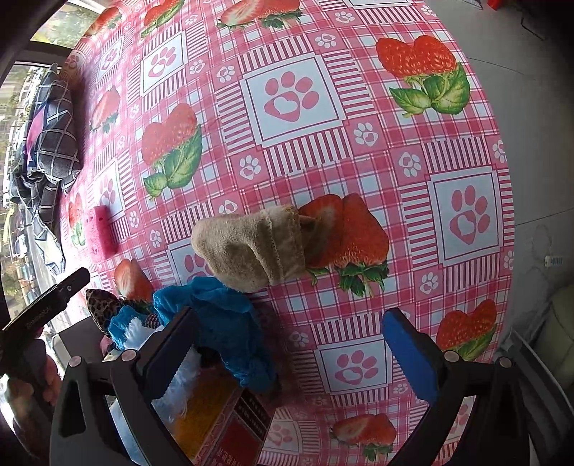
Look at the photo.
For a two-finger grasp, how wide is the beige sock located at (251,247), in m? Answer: 0.047 m.
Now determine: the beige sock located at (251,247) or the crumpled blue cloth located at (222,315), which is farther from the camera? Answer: The crumpled blue cloth.
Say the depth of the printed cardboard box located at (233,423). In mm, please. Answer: 146 mm.
